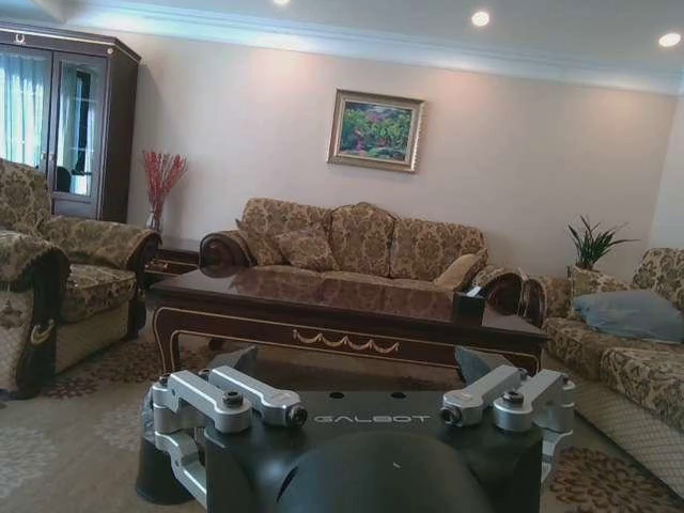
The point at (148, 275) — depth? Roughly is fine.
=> ~3.1 m
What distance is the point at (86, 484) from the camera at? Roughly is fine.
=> ~1.2 m
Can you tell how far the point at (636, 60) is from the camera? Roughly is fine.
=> ~3.5 m
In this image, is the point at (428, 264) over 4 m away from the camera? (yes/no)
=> no
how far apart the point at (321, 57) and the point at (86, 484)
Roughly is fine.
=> ~3.5 m
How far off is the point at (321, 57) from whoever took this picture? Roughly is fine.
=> ~3.7 m
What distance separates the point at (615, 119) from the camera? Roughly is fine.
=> ~3.7 m
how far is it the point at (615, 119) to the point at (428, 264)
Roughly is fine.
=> ~2.1 m
